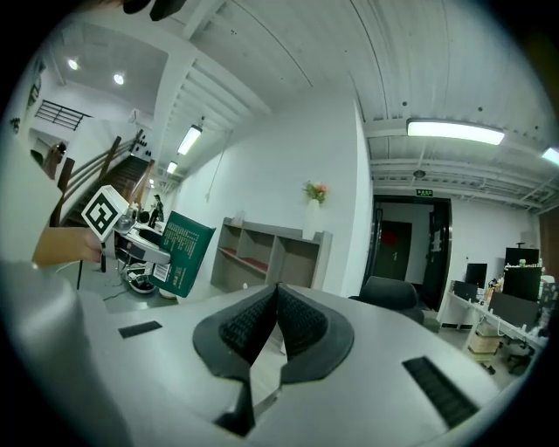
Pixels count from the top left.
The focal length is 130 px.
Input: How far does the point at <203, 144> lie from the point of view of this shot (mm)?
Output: 2519 mm.
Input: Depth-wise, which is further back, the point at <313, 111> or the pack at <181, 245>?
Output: The point at <313, 111>.
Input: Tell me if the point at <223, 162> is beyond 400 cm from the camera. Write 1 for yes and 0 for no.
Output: 0
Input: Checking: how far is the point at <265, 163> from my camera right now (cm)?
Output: 114.0 cm.
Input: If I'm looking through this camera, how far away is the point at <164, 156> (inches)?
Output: 120.5 in.
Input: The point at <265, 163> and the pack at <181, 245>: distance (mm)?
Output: 1090 mm.
